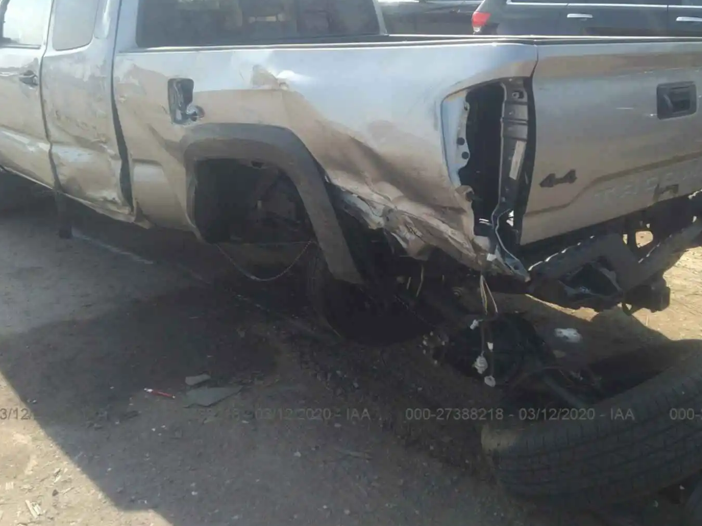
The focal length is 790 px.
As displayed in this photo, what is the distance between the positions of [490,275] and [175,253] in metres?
3.07

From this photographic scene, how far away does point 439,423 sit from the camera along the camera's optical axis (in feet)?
10.9

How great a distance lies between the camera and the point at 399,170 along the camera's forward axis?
97.6 inches

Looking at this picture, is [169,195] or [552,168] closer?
[552,168]

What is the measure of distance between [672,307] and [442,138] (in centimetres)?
247

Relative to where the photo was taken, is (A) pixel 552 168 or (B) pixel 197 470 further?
(B) pixel 197 470

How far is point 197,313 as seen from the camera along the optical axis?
438 centimetres

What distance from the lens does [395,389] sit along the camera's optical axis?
3.59 m

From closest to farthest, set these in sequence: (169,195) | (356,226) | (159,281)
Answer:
(356,226)
(169,195)
(159,281)

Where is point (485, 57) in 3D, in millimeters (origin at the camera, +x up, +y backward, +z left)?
(594, -2242, -389)

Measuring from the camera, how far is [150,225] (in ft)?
13.3

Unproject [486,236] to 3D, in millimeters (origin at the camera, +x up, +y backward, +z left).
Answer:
(81, -2382, -411)

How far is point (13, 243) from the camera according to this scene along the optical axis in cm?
559

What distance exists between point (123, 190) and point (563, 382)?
2364 millimetres

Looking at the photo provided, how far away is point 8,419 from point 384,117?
7.11 feet

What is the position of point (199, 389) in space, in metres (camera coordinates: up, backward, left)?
(-0.56, -3.64, 0.68)

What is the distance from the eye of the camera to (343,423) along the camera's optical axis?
3343 mm

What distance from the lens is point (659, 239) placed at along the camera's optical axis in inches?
126

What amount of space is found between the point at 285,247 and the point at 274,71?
6.67ft

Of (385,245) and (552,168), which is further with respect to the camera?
(385,245)

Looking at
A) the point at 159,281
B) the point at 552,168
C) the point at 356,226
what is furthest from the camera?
the point at 159,281

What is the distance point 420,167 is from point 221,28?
2199 mm

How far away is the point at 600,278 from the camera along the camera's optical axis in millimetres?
2679
